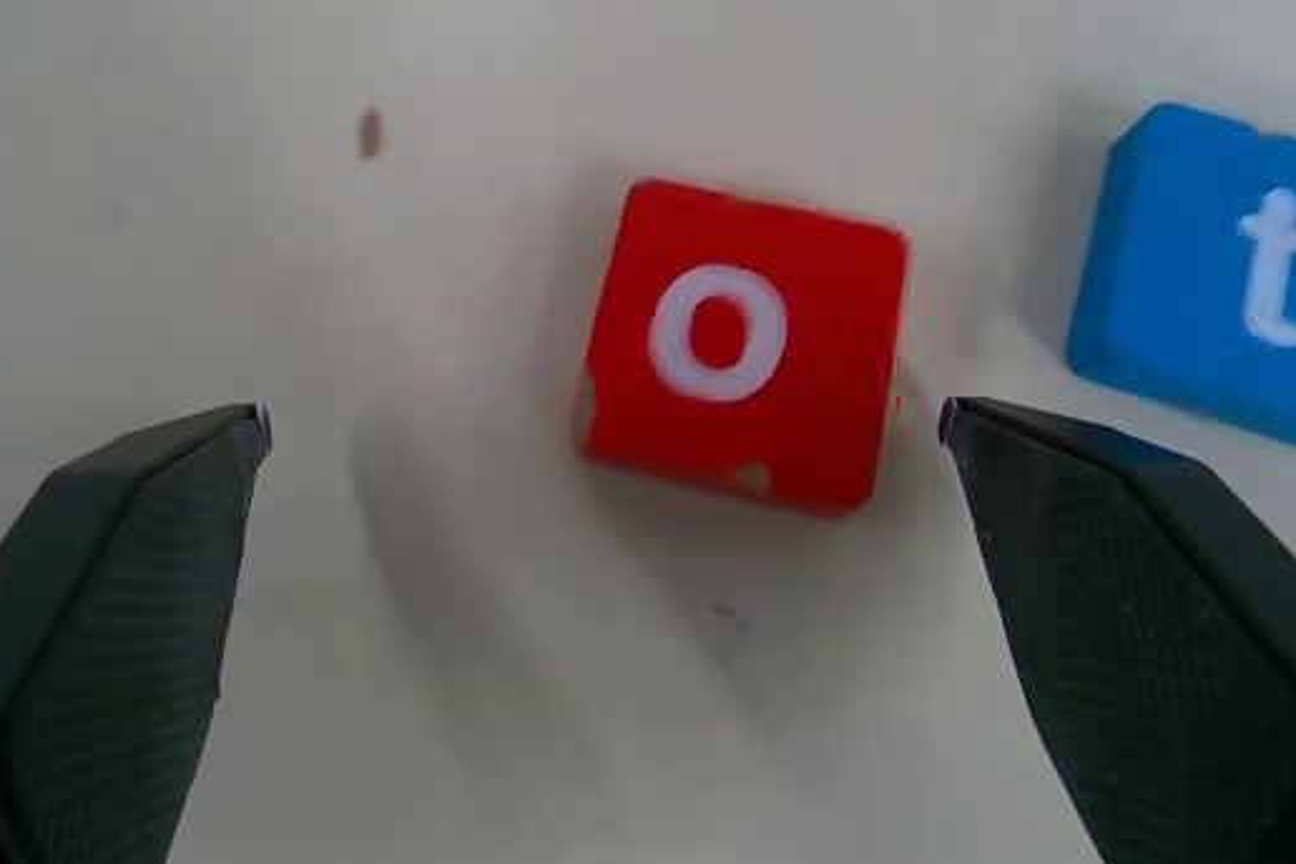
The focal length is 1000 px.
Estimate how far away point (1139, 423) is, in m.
0.117
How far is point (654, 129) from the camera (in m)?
0.126
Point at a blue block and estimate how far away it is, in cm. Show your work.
Location: (1231, 280)
Opposite edges: (1212, 413), (1288, 139)
Apparent span = √((1288 − 1212)² + (413 − 139)²) = 284 px
Physical span ≈ 3.3 cm
Depth = focal length × physical span / apparent span = 1000 × 3.3 / 284 = 11.6 cm
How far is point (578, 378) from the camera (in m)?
0.121
